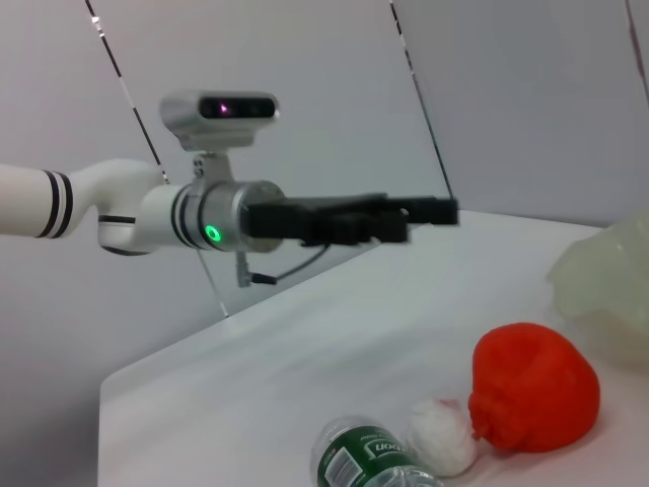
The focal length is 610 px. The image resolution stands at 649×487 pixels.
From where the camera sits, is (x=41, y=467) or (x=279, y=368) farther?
(x=41, y=467)

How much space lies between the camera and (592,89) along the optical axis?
0.649 metres

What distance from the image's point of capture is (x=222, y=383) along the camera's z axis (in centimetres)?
68.1

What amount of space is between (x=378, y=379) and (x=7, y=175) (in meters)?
0.358

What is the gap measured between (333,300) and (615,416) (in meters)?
0.442

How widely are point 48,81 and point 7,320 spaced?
310 millimetres

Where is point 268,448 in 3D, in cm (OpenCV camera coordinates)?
(-5.3, 17.2, 51.9)

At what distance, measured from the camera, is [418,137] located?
968 millimetres

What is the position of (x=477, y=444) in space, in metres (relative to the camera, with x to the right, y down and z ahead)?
(0.099, 0.136, 0.421)

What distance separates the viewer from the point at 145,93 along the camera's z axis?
2.698 feet

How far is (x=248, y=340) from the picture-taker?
0.777 meters

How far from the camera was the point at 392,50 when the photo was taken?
0.935 m

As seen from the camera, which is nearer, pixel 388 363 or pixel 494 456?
pixel 494 456

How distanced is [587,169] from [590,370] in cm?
37.5

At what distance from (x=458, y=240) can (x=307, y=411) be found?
1.287ft

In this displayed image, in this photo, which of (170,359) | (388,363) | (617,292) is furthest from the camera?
(170,359)

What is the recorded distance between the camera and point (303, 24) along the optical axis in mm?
882

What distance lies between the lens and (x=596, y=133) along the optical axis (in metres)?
0.672

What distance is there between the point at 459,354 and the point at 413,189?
1.523 feet

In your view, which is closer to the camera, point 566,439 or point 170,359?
point 566,439

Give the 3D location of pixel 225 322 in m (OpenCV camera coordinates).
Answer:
(-0.151, 0.110, 0.876)

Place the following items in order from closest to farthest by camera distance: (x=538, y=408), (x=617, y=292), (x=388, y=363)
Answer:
(x=538, y=408)
(x=617, y=292)
(x=388, y=363)

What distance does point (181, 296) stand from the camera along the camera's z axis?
0.878m
